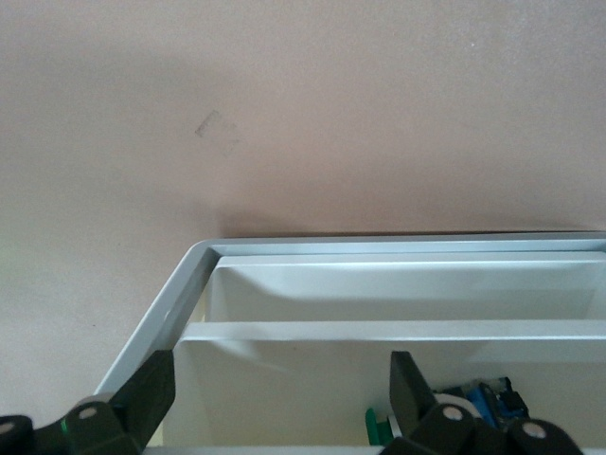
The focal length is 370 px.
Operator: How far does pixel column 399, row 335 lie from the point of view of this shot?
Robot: 17.0 centimeters
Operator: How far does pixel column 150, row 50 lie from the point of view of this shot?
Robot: 20.5 centimeters
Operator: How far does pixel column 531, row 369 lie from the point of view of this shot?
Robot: 17.9 centimeters
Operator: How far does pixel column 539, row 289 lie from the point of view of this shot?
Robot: 23.5 centimeters
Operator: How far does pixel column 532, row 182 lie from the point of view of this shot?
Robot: 22.8 centimeters
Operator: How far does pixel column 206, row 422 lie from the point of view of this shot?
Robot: 20.2 centimeters
